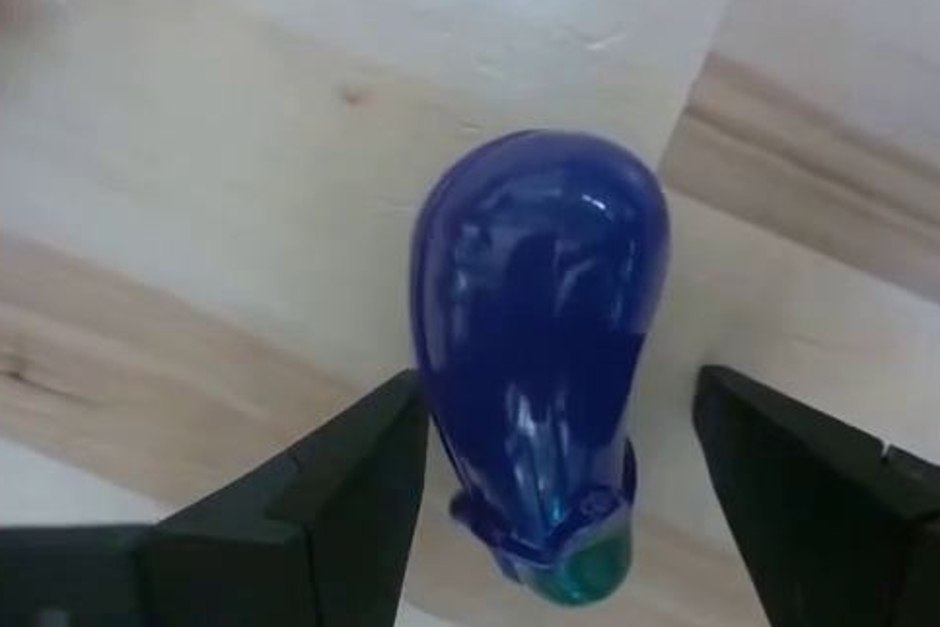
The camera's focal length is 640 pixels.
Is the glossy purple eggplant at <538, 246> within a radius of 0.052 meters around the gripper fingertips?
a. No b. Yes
b
